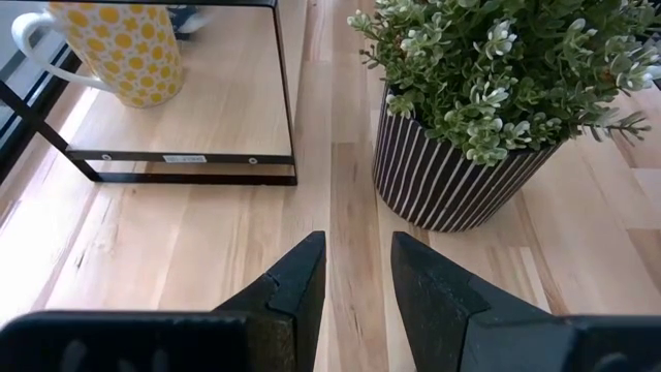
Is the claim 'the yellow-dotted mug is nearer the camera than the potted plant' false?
yes

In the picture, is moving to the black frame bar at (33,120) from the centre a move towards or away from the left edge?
towards

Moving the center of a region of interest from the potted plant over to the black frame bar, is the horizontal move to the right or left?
left

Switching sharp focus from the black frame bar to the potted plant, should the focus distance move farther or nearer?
nearer

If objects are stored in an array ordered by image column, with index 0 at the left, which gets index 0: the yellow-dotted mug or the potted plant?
the yellow-dotted mug

